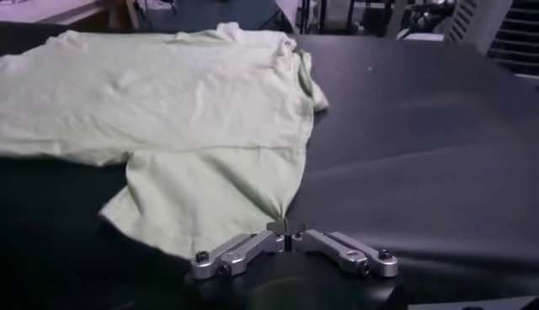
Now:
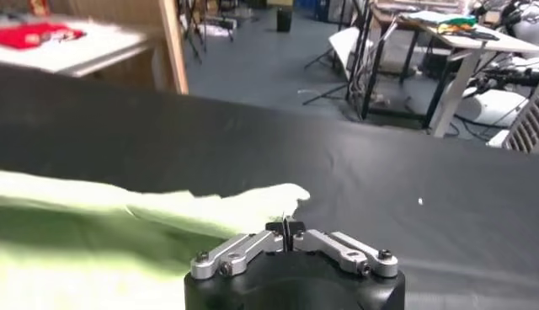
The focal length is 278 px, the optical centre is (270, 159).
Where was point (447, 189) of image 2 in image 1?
[386, 61]
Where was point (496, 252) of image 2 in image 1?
[419, 85]
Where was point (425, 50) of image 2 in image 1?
[364, 5]
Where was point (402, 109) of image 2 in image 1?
hidden
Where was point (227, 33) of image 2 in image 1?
[170, 5]
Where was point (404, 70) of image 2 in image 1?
[348, 26]
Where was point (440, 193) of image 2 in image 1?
[382, 64]
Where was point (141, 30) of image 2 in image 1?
out of view
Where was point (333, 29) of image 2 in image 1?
out of view
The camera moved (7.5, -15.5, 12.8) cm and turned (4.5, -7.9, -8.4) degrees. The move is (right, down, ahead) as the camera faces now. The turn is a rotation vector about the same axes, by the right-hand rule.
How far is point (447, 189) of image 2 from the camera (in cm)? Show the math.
Match in image 1: (386, 61)
Lens distortion: small
Corrected for the turn = (386, 61) rotated by (-4.5, 7.9, 8.4) degrees = (443, 100)
Parallax in y = 100 - 189 = -89 px
Pixels from centre = 100 - 159 = -59 px
Depth = (focal length · move down - pixels from centre · move ahead) / parallax = (278 · (-15.5) - (-59) · 12.8) / (-89) = (-4309 - (-755.2)) / (-89) = -3553.8 / (-89) = 39.9 cm
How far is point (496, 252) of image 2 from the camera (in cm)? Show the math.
Match in image 1: (419, 85)
Lens distortion: small
Corrected for the turn = (419, 85) rotated by (-4.5, 7.9, 8.4) degrees = (478, 129)
Parallax in y = 129 - 252 = -123 px
Pixels from centre = 129 - 159 = -30 px
Depth = (focal length · move down - pixels from centre · move ahead) / parallax = (278 · (-15.5) - (-30) · 12.8) / (-123) = (-4309 - (-384)) / (-123) = -3925 / (-123) = 31.9 cm
